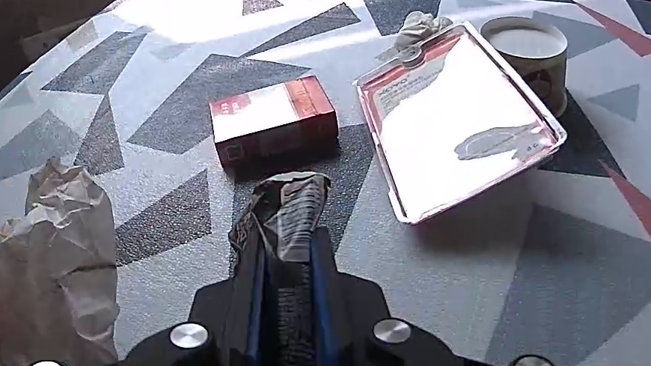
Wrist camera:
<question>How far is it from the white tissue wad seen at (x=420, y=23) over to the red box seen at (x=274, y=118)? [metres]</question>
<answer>roughly 0.147m</answer>
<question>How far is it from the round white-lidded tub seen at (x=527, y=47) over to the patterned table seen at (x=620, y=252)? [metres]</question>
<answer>roughly 0.161m</answer>
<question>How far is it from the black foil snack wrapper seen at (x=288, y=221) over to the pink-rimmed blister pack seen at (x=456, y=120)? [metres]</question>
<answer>roughly 0.197m</answer>
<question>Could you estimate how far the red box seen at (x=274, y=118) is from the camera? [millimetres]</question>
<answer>roughly 329mm</answer>
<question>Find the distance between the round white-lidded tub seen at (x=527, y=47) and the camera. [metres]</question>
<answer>roughly 0.300m</answer>
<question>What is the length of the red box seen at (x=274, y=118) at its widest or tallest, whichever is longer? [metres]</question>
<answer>roughly 0.086m</answer>
